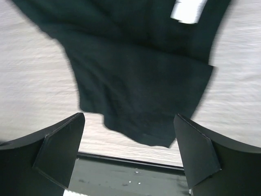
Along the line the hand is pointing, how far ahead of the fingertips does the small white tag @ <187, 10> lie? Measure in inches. Approximately 3.9 inches.
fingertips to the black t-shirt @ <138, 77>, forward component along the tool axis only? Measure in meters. Around 0.075 meters forward.
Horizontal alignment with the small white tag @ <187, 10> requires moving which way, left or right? Easy: right.
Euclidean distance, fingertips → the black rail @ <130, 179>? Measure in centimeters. It measures 20.2 centimeters.
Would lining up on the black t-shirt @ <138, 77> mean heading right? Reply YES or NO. YES
